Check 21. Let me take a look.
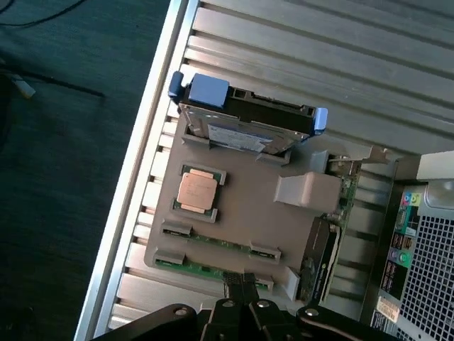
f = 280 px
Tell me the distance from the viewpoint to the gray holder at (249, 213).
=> The gray holder at (249, 213) sits about 35.2 cm away.
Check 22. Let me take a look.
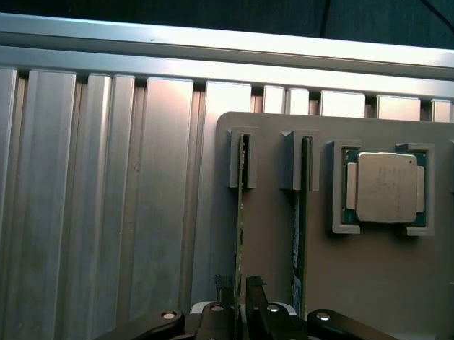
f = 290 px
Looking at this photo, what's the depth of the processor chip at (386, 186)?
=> Approximately 17.3 cm.
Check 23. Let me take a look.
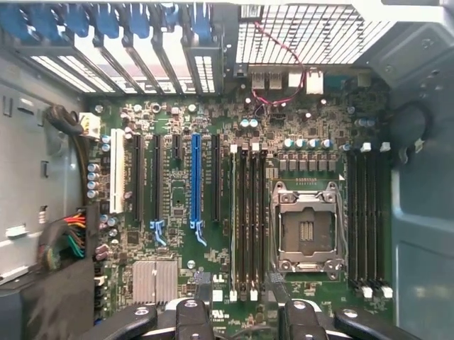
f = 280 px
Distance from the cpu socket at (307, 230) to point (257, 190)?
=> Around 6.8 cm.
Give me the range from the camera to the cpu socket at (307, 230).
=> Roughly 29.4 cm.
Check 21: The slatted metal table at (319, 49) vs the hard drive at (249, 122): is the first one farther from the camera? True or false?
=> true
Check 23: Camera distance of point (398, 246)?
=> Approximately 28.6 cm.
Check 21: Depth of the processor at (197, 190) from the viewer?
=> Depth: 33.8 cm.
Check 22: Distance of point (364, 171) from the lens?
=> Estimated at 17.3 cm.
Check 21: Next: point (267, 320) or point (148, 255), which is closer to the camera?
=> Point (267, 320), I think.
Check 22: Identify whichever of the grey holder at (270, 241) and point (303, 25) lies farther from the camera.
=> That's point (303, 25).
